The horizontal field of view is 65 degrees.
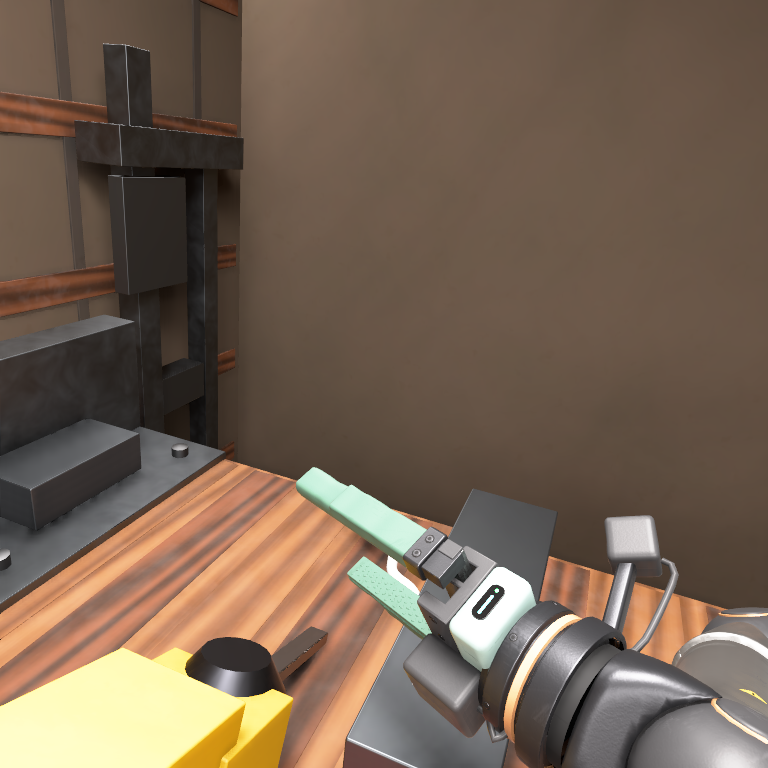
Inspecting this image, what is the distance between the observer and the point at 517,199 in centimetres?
182.3

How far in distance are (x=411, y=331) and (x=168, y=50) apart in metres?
1.08

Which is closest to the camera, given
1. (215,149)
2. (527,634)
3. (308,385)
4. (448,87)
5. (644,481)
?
(527,634)

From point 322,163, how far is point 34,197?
1.00 metres

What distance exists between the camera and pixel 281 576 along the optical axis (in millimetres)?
794

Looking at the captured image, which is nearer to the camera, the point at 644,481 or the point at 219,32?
the point at 219,32

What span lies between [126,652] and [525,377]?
168.8 cm

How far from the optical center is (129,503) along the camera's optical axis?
0.89 meters

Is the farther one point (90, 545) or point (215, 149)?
point (215, 149)

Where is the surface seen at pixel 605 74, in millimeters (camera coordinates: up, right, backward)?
(850, 608, -1642)

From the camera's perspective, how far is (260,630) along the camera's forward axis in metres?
0.70

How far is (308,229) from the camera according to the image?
2.10 metres

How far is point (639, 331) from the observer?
71.27 inches

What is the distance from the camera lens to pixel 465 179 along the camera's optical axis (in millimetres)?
1861

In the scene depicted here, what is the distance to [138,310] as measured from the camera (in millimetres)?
1395

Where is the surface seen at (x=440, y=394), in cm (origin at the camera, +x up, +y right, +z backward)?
(-3.7, 20.0, -211.3)

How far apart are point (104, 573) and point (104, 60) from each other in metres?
1.04

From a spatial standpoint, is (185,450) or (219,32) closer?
(185,450)

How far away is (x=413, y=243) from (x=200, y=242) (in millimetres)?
709

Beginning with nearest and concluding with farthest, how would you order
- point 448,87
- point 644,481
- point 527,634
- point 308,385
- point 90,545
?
point 527,634, point 90,545, point 448,87, point 644,481, point 308,385

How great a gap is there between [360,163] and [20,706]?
185.7 cm

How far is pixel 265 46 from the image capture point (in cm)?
196.4

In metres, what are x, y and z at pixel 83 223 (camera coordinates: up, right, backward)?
(0.363, -0.680, -1.353)
